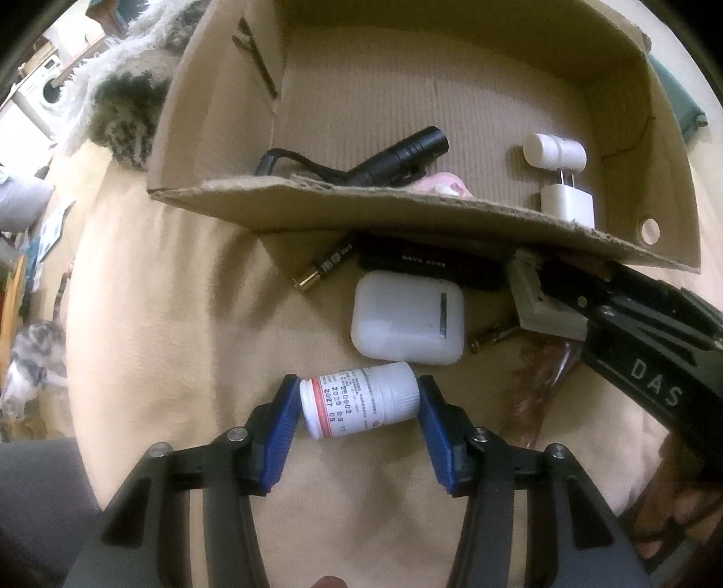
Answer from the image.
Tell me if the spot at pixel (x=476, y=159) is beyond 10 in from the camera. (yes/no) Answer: no
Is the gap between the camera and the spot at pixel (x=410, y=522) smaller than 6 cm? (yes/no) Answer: no
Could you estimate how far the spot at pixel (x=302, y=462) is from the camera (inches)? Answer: Around 4.4 in.
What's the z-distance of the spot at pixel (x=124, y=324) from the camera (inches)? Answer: Looks like 4.8 in.
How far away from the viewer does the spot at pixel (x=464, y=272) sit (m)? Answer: It's 0.128 m away.
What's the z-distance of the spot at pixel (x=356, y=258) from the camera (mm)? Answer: Close to 133 mm.
